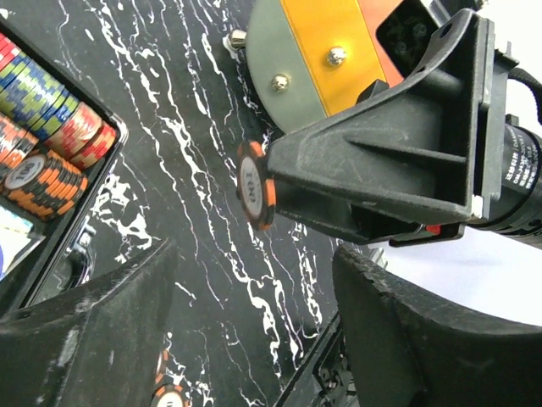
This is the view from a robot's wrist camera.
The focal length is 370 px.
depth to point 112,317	3.3 in
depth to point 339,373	19.9 in
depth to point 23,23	10.5 in
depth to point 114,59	13.0 in
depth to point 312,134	5.7 in
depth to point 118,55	13.1 in
